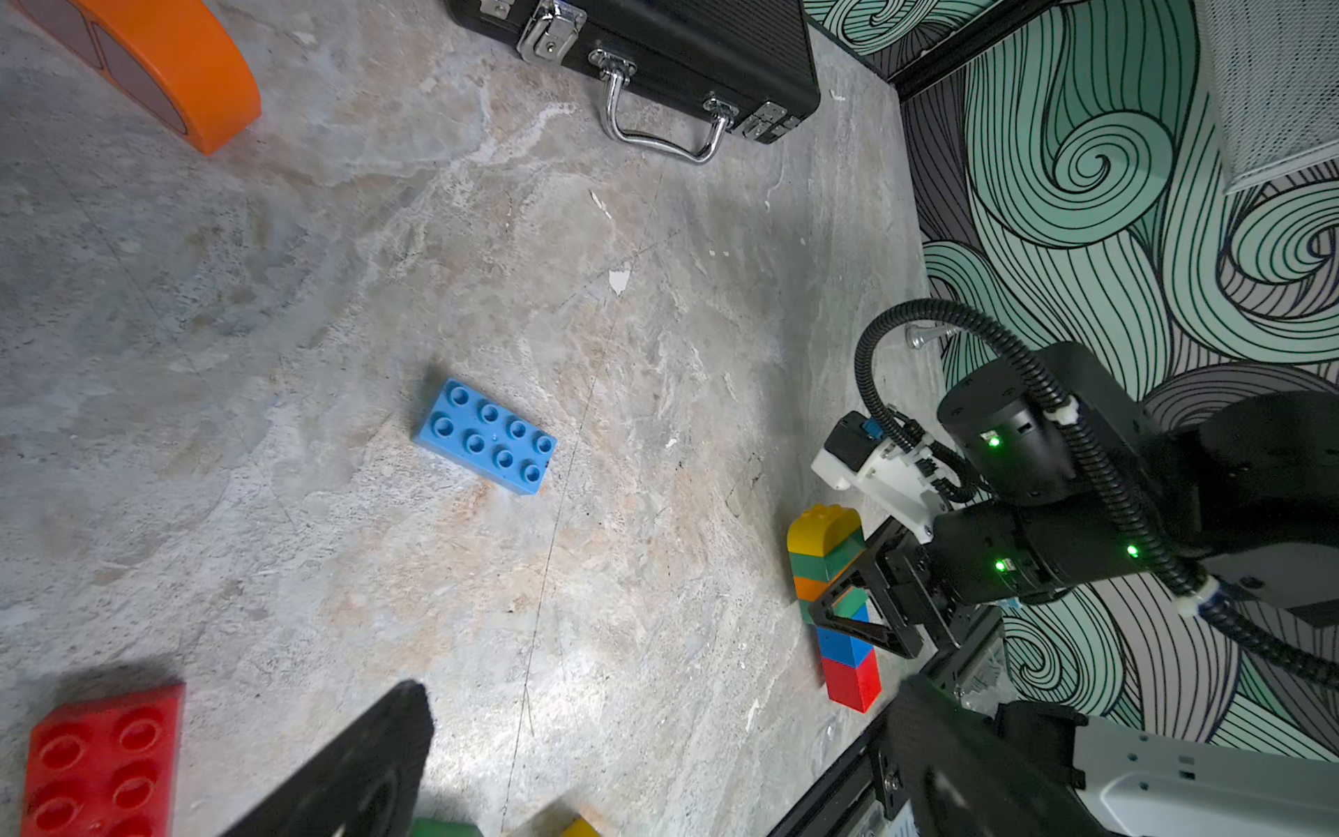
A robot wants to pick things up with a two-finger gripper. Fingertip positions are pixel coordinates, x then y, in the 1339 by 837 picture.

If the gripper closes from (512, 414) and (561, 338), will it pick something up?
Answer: No

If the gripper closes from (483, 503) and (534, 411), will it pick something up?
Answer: Yes

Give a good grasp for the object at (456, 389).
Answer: [[461, 492], [505, 395]]

